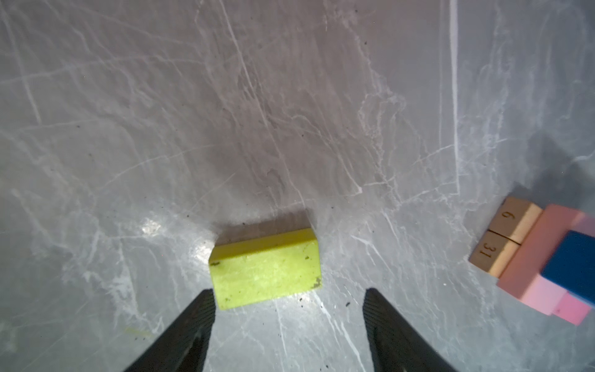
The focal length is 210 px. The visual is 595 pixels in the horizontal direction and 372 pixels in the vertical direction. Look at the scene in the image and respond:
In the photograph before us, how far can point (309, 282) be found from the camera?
0.398 ft

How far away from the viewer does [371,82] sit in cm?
11.7

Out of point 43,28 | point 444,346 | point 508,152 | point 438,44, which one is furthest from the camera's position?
point 444,346

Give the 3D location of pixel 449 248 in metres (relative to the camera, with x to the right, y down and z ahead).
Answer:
(0.114, 0.044, 0.148)

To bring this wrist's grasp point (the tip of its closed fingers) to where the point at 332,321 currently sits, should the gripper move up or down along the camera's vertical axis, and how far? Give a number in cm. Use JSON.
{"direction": "down", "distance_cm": 4.1}

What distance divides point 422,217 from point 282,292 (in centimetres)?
10.3

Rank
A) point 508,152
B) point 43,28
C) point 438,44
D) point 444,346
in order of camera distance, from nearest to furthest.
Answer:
point 43,28, point 438,44, point 508,152, point 444,346

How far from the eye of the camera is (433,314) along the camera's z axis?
160mm

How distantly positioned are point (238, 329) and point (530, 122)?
23.0 centimetres

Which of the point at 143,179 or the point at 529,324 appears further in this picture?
the point at 529,324

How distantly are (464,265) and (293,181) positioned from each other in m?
0.142

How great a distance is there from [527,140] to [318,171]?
0.471 feet

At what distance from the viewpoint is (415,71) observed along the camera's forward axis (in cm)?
11.9

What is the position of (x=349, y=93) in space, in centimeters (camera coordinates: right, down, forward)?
(3.3, -4.6, 11.7)

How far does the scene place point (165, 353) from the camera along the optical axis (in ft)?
0.204

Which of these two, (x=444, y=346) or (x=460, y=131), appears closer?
(x=460, y=131)

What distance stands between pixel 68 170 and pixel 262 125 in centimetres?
10.1

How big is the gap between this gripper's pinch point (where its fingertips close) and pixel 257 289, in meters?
0.031

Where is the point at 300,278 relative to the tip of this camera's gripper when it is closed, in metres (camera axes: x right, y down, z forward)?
(0.007, 0.001, 0.026)

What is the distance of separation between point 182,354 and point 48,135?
0.382 ft

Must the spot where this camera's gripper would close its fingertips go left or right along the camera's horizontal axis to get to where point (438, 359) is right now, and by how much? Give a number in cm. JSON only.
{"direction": "right", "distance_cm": 4.3}

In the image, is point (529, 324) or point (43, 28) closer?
point (43, 28)

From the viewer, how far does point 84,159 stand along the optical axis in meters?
0.106

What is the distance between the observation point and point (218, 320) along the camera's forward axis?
5.36 inches

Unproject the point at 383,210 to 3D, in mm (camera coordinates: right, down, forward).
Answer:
(60, 17, 135)

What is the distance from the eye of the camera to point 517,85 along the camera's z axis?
0.129 m

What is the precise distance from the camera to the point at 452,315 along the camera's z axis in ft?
0.533
